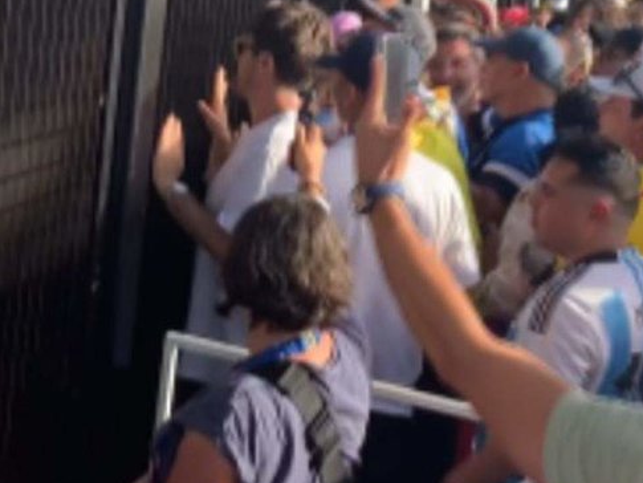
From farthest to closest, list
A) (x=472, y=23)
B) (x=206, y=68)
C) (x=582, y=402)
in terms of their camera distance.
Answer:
(x=472, y=23) > (x=206, y=68) > (x=582, y=402)

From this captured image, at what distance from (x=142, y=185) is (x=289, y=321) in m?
1.64

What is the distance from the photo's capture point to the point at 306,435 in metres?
3.23

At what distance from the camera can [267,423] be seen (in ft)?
10.3

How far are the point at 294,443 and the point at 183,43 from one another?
233 centimetres

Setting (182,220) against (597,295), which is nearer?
(597,295)

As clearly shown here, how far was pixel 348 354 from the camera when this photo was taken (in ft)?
11.6

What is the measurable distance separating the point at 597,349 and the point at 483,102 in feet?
11.5

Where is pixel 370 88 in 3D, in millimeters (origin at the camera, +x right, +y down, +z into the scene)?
(120, -377, 3577)

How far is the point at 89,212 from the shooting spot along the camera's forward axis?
4383 mm

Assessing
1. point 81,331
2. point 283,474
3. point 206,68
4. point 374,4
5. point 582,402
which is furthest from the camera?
point 374,4

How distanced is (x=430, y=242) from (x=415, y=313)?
1.40m

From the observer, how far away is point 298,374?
327 cm

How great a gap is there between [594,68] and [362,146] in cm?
762

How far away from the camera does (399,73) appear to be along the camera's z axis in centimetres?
355

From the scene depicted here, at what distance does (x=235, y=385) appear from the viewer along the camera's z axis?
10.3ft

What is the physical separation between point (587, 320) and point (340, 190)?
3.59 ft

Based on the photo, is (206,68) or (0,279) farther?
(206,68)

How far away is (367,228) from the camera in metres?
4.47

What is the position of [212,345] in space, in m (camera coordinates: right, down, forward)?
(-0.30, 0.29, 4.00)

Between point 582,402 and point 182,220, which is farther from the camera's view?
point 182,220

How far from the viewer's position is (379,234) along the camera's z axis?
325 cm

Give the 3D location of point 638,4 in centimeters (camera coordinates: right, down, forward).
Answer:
(355, -268, 1670)
